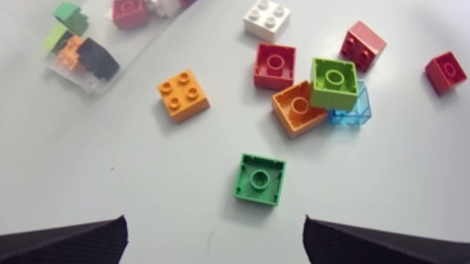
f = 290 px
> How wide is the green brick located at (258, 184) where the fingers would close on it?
3.3 cm
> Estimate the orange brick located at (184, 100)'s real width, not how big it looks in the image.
3.0 cm
